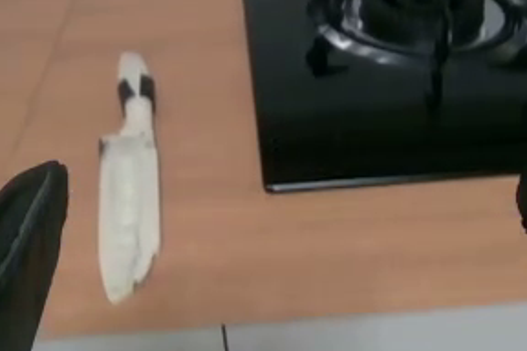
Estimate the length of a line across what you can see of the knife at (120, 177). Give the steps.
Real size ≈ 4.2 cm
Opposite edges: (99, 177), (158, 177)
Size in pixels = 158 − 99 = 59 px
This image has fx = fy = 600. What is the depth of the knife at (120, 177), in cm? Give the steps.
Distance = focal length × real size / size in pixels = 600 × 4.2 / 59 = 42.7 cm
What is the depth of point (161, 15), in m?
0.652
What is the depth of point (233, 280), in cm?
39.8
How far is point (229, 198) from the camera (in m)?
0.448
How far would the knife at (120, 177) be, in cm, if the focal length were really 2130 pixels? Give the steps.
Distance = focal length × real size / size in pixels = 2130 × 4.2 / 59 = 151.6 cm
